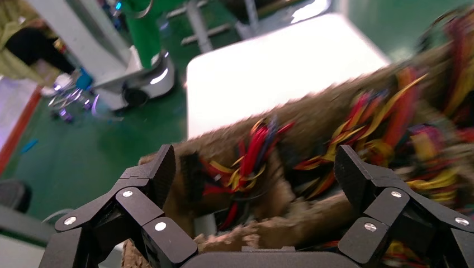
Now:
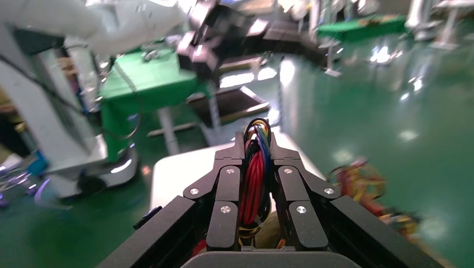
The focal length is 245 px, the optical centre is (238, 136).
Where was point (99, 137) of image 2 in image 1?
[132, 48]
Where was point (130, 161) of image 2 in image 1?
[167, 70]
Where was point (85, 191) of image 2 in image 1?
[131, 103]
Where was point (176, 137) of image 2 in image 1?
[210, 39]
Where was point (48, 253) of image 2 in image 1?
[113, 157]
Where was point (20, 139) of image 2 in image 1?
[62, 56]
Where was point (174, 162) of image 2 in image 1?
[207, 60]
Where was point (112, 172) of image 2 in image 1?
[151, 83]
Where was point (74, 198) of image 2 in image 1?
[124, 110]
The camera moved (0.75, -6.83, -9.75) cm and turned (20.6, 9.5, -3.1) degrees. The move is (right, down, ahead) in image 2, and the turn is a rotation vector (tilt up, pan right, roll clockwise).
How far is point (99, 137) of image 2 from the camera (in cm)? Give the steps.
Same point in image 1: (132, 48)
Lens distortion: small
With the camera's turn undone = (132, 48) rotated by (-20.6, -9.5, 3.1) degrees = (91, 130)
Shift in x = 91 - 99 = -8 px, too small to triangulate
Depth ≈ 202.8 cm
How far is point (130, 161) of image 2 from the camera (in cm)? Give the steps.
Same point in image 1: (167, 70)
Lens distortion: small
With the camera's turn undone = (167, 70) rotated by (-20.6, -9.5, 3.1) degrees = (125, 154)
Shift in y = 154 - 161 = -7 px, too small to triangulate
Depth ≈ 190.8 cm
